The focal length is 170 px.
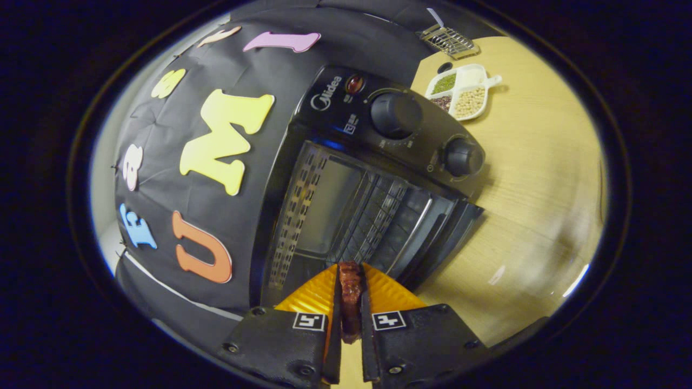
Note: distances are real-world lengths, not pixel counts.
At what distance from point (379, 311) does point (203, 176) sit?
62.5 centimetres

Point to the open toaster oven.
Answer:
[346, 205]

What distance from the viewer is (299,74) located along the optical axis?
1.336 feet

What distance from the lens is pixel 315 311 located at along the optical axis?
71mm

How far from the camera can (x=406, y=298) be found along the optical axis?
83 mm

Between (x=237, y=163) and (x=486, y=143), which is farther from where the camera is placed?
(x=237, y=163)

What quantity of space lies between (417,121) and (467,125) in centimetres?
17.6

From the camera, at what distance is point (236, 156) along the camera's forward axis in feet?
1.418

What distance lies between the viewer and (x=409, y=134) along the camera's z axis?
0.106m

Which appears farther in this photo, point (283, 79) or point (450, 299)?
point (283, 79)

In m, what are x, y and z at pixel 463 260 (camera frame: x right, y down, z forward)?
(0.122, 0.078, 0.147)

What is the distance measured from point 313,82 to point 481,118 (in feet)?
0.766

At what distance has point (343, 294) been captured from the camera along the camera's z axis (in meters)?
0.092

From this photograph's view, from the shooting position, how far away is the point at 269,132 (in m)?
0.438

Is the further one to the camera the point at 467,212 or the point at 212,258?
the point at 212,258

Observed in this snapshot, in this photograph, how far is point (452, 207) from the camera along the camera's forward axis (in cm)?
15.1

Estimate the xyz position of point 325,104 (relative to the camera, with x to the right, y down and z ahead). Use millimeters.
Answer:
(-16, -66, 92)

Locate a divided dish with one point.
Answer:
(489, 84)

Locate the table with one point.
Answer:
(540, 205)

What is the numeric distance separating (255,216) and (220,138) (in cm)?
31.9
